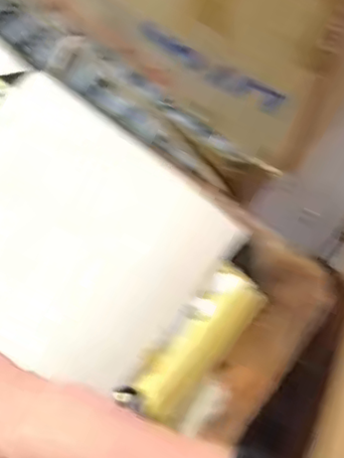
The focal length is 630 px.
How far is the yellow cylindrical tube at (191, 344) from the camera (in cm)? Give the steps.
Edges: (248, 277), (144, 414)
Real size ≈ 15.2 cm
Apparent size = √((248 - 144)² + (414 - 277)²) = 172 px
Distance = focal length · real size / apparent size = 630 · 15.2 / 172 = 55.7 cm
